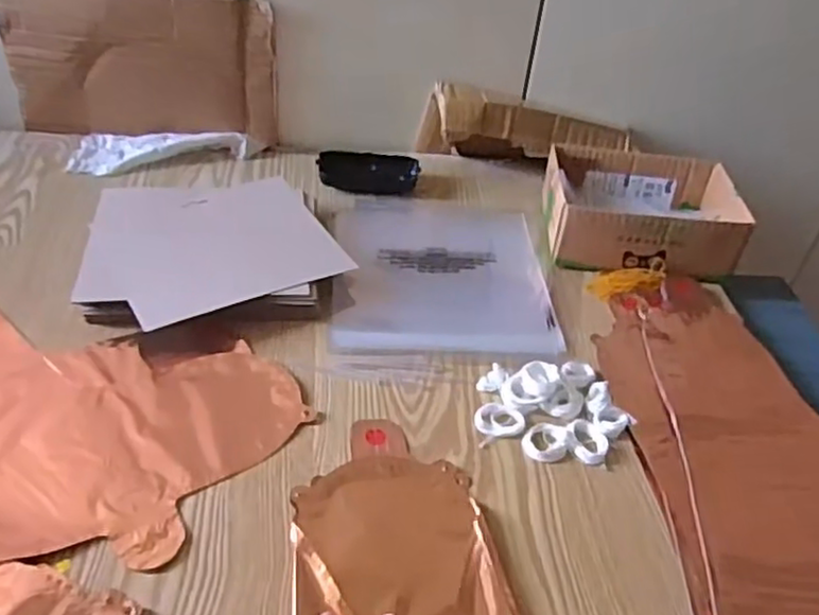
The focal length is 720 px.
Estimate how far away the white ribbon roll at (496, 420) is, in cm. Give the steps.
Edges: (474, 416), (526, 424)
Physical size ≈ 4.0 cm
Size in the image = √((526 − 474)² + (424 − 416)²) = 53 px
Distance = focal length × physical size / size in the image = 720 × 4.0 / 53 = 54.3 cm
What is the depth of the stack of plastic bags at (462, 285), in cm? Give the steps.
Edges: (329, 331), (563, 331)
Physical size ≈ 22.1 cm
Size in the image = 563 − 329 = 234 px
Distance = focal length × physical size / size in the image = 720 × 22.1 / 234 = 68.0 cm
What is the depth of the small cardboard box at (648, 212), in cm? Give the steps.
Edges: (542, 204), (755, 222)
Physical size ≈ 21.7 cm
Size in the image = √((755 − 542)² + (222 − 204)²) = 214 px
Distance = focal length × physical size / size in the image = 720 × 21.7 / 214 = 73.0 cm
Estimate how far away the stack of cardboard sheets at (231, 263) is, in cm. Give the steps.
Edges: (73, 287), (356, 267)
Physical size ≈ 25.4 cm
Size in the image = √((356 − 73)² + (287 − 267)²) = 284 px
Distance = focal length × physical size / size in the image = 720 × 25.4 / 284 = 64.4 cm
